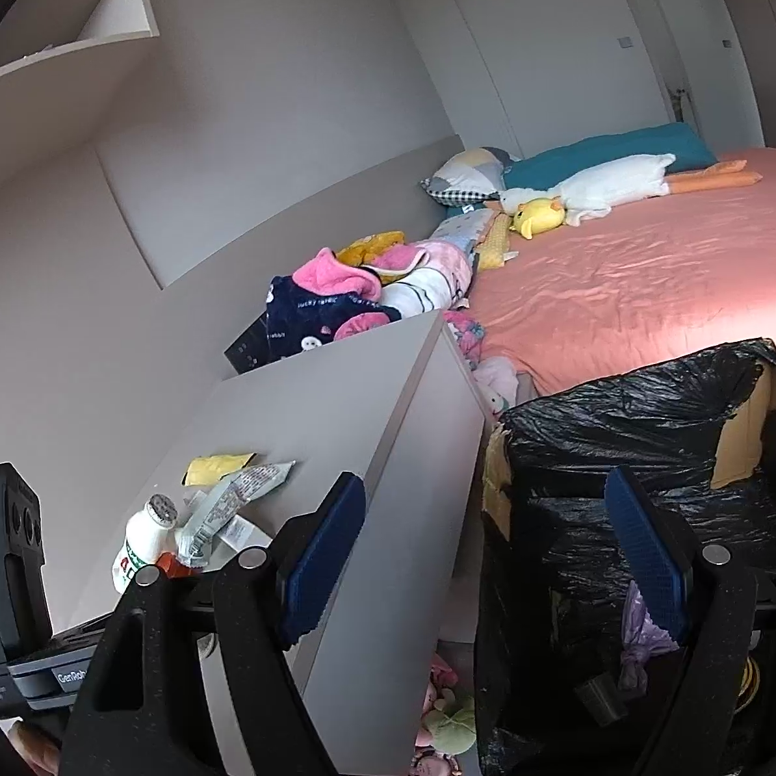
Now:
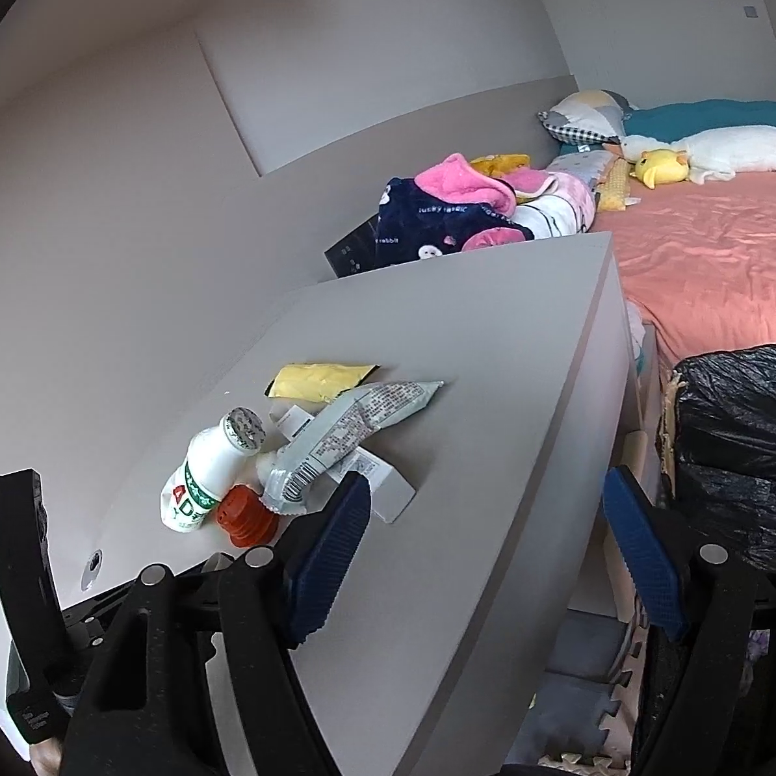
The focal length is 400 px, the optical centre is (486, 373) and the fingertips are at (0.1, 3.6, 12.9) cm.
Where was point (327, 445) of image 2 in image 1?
[214, 515]
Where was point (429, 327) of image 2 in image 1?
[294, 417]
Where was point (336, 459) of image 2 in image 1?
[222, 525]
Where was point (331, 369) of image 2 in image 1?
[222, 459]
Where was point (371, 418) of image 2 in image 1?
[243, 494]
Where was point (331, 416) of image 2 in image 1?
[216, 495]
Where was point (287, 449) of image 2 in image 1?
[191, 521]
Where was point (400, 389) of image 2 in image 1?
[263, 470]
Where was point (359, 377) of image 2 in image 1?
[242, 463]
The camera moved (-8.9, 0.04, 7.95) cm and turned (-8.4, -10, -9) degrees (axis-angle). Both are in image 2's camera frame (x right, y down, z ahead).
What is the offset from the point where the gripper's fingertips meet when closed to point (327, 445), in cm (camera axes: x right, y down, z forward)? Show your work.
Match in image 1: (214, 515)
Lens distortion: too large to triangulate
Depth by eye ≈ 21.4 cm
Right of the camera ≈ -9.1 cm
Down from the camera ≈ 4.1 cm
From the fingertips = (right, down, depth) - fingertips = (-9.1, 4.1, 21.4) - (0.1, 3.6, 12.9) = (-9.2, 0.5, 8.5) cm
If I closed now, would that point be between the fingertips? no
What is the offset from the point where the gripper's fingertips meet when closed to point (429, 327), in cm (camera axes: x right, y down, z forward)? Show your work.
Match in image 1: (294, 417)
Lens distortion: too large to triangulate
Depth by eye ≈ 36.4 cm
Right of the camera = (x - centre x) × depth / focal length = (429 - 486) × 36.4 / 400 = -5.2 cm
Down from the camera = (y - centre y) × depth / focal length = (327 - 373) × 36.4 / 400 = -4.2 cm
From the fingertips = (right, down, depth) - fingertips = (-5.2, -4.2, 36.4) - (0.1, 3.6, 12.9) = (-5.3, -7.8, 23.5) cm
If I closed now, would that point be between the fingertips? no
